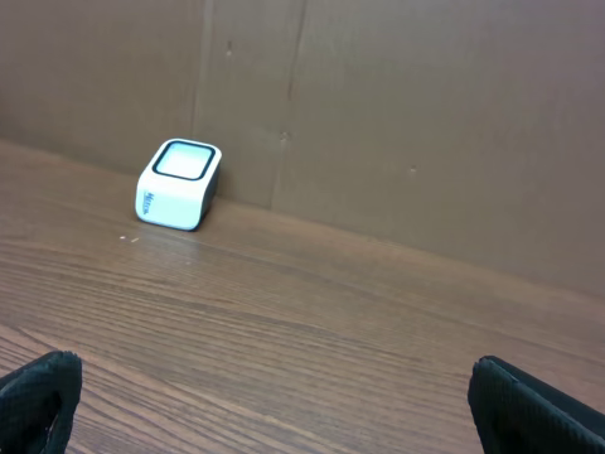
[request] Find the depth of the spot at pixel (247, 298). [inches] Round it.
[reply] 17
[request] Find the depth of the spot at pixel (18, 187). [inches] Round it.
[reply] 22
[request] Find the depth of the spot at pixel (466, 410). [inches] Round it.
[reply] 14
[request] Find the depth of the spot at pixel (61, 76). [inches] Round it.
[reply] 26
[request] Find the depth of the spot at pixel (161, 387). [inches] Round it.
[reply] 12
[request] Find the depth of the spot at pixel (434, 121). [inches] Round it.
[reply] 22
